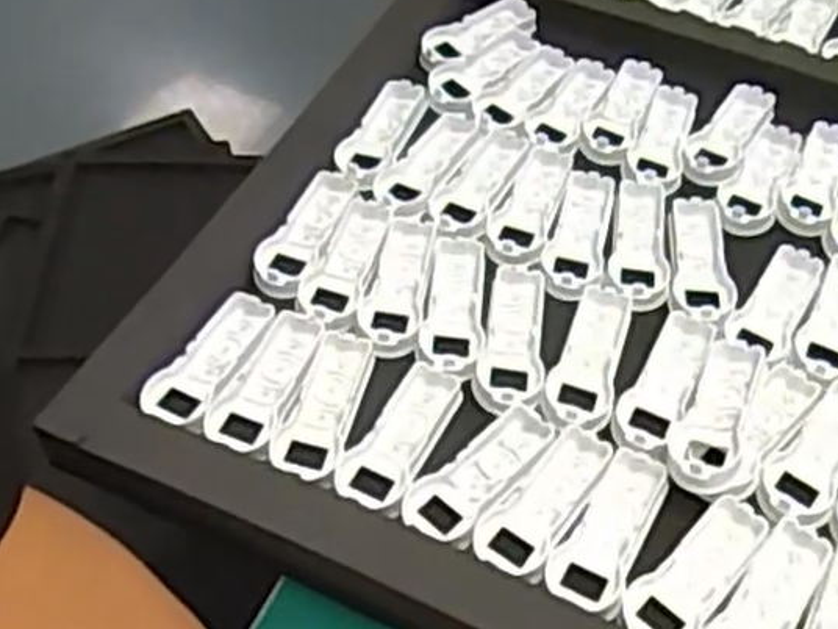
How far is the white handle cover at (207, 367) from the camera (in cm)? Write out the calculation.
Opposite edges: (267, 303), (155, 417)
Actual span ~ 5.3 cm
Span in pixels = sqrt((267 - 155)**2 + (417 - 303)**2) = 160 px
Focal length ~ 1150 px
Distance from the camera = focal length * actual span / span in pixels = 1150 * 5.3 / 160 = 38.1 cm
